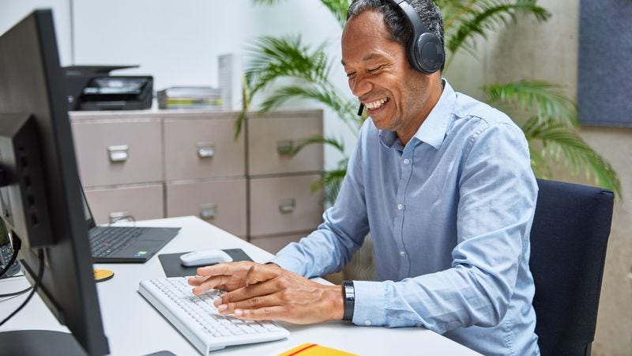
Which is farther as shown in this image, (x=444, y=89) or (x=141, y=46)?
(x=141, y=46)

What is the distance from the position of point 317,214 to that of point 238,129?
686 mm

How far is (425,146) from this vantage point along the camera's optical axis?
1.34 metres

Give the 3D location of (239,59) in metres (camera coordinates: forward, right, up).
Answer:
(3.28, -0.40, 0.62)

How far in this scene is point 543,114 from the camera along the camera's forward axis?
2557 mm

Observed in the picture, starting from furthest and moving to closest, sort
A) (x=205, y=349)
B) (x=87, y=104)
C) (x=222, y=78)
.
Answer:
(x=222, y=78)
(x=87, y=104)
(x=205, y=349)

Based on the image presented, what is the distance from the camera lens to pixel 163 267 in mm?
1436

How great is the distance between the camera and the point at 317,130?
3387mm

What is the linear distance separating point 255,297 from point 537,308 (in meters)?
0.60

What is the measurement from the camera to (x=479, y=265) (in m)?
1.10

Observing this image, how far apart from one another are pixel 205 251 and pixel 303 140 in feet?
6.34

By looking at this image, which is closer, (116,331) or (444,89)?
(116,331)

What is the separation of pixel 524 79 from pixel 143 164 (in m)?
1.83

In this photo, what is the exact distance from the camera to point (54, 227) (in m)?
0.70

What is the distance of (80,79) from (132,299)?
1.86m

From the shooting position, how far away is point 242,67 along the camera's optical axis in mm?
3379

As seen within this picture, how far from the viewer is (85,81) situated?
2811 mm

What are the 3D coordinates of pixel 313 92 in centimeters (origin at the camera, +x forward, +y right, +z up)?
(314, -1, 43)

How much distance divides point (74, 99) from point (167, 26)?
803mm

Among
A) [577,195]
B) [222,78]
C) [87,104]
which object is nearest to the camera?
[577,195]

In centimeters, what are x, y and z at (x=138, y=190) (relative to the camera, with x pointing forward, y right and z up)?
(293, -83, -6)

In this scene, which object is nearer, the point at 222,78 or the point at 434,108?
the point at 434,108

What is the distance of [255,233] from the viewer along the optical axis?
327 cm
